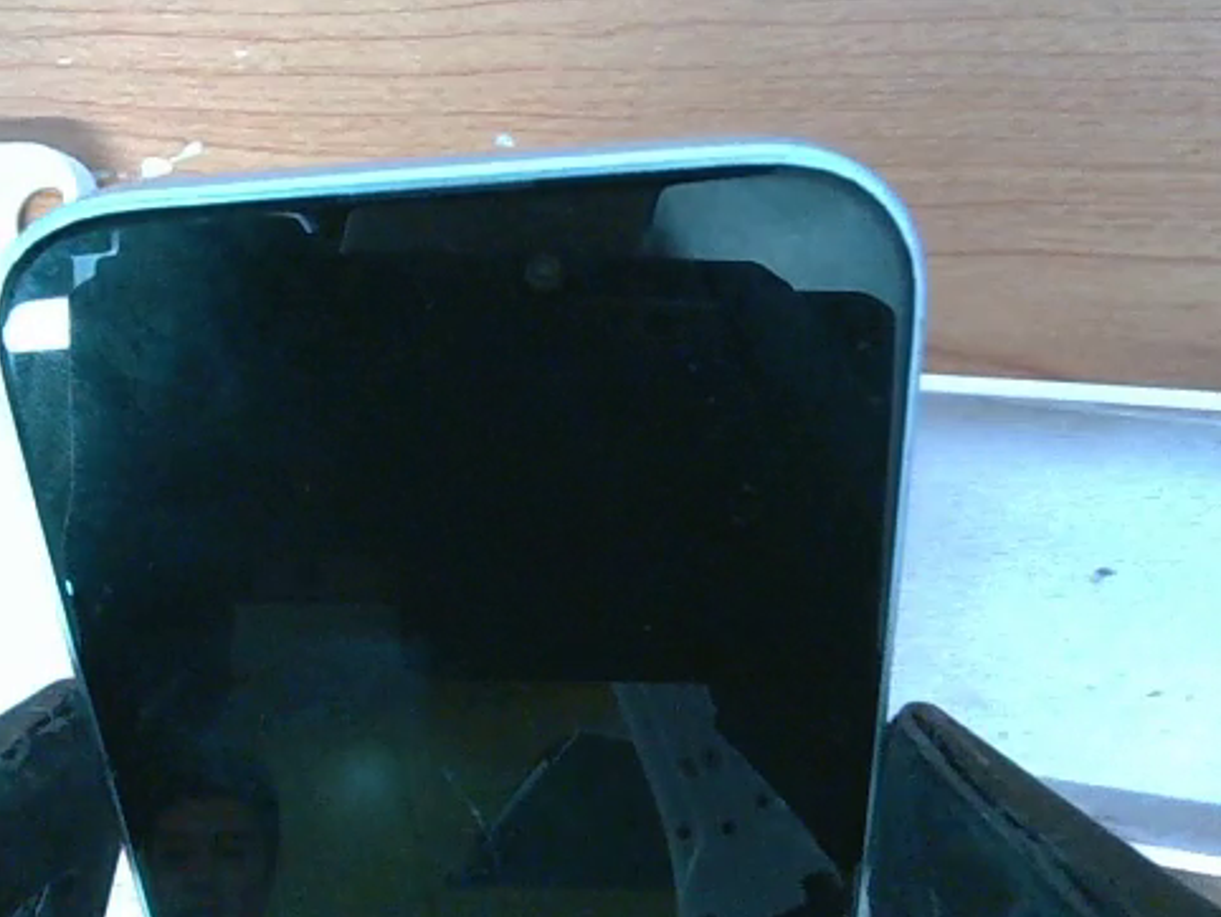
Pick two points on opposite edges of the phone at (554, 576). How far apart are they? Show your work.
True size ≈ 6.9 cm
Endpoints: (61, 579), (892, 574)
Apparent size = √((892 − 61)² + (579 − 574)²) = 831 px
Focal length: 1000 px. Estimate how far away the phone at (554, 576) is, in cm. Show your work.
Depth = focal length × true size / apparent size = 1000 × 6.9 / 831 = 8.3 cm
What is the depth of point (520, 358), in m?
0.07
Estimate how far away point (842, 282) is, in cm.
7.2
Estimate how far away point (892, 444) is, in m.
0.08
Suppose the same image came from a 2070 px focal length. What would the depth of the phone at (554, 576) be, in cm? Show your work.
Depth = focal length × true size / apparent size = 2070 × 6.9 / 831 = 17.2 cm
